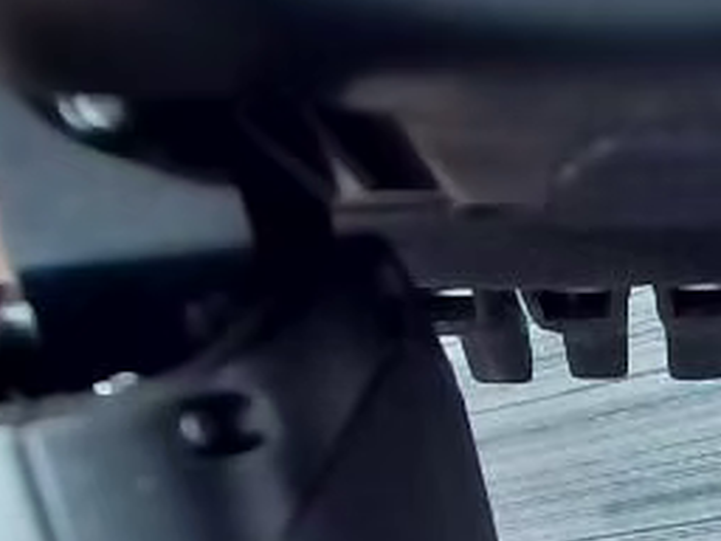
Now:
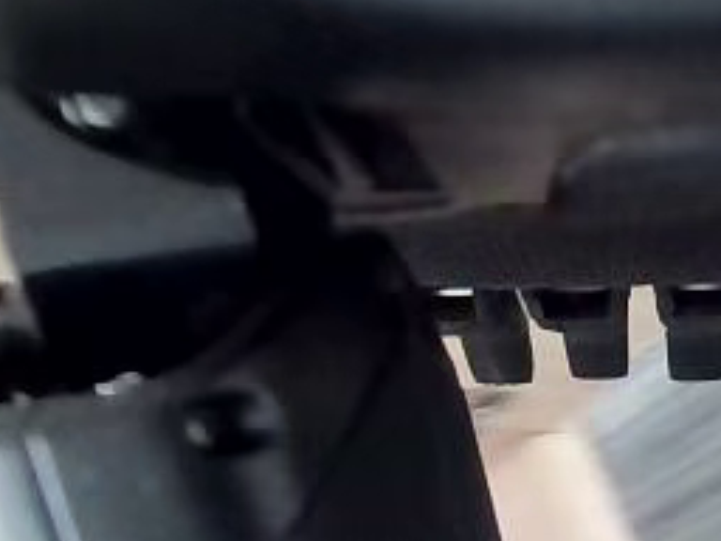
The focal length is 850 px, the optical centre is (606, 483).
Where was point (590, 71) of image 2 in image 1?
on the gripper
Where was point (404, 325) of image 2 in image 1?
on the gripper
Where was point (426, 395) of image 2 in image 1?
on the gripper
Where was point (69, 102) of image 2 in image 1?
on the gripper
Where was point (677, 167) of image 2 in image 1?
on the gripper
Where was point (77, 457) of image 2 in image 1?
on the gripper
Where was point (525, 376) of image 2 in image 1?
on the gripper
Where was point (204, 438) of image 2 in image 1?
on the gripper
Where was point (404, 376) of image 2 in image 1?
on the gripper
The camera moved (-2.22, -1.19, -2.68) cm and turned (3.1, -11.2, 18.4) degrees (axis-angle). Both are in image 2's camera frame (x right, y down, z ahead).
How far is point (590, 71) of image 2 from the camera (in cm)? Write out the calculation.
Same point in image 1: it moves with the camera, so can't triangulate
Depth by eye ≈ 4.9 cm
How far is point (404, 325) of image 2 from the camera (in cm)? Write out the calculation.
Same point in image 1: it moves with the camera, so can't triangulate
Depth by eye ≈ 6.3 cm
